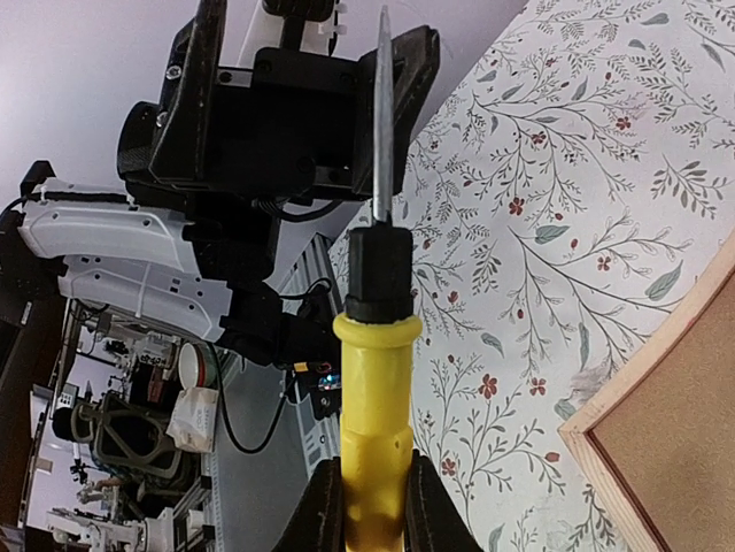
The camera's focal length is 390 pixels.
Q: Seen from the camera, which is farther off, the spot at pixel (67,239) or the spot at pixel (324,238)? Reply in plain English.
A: Of the spot at pixel (67,239) and the spot at pixel (324,238), the one farther from the camera is the spot at pixel (324,238).
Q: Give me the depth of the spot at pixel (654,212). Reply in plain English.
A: Looking through the camera, the spot at pixel (654,212) is about 22.9 cm away.
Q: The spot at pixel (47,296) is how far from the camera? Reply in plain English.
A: The camera is separated from the spot at pixel (47,296) by 33.0 cm.
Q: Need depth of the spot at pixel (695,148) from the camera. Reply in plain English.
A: The camera depth at the spot at pixel (695,148) is 20.9 cm.
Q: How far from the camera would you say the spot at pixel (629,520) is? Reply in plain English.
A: The depth of the spot at pixel (629,520) is 15.8 cm.
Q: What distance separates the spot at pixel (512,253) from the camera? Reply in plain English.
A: From where the picture was taken, the spot at pixel (512,253) is about 32.8 cm away.
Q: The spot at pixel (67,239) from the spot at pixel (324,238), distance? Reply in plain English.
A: The distance from the spot at pixel (67,239) to the spot at pixel (324,238) is 42.7 cm.
